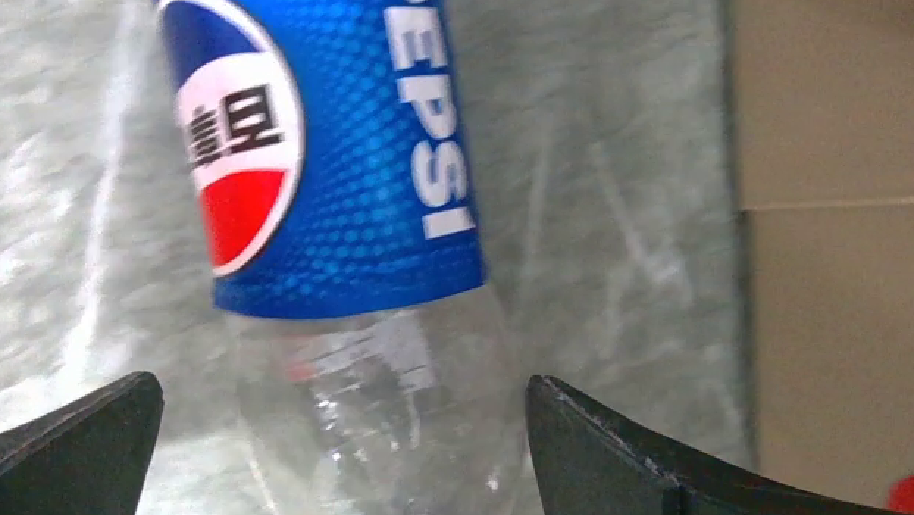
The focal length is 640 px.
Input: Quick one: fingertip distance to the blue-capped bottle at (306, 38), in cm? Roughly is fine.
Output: The gap is 8 cm.
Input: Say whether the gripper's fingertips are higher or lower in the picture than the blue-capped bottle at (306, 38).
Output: The gripper's fingertips are lower in the picture.
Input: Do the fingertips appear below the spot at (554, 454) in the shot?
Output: No.
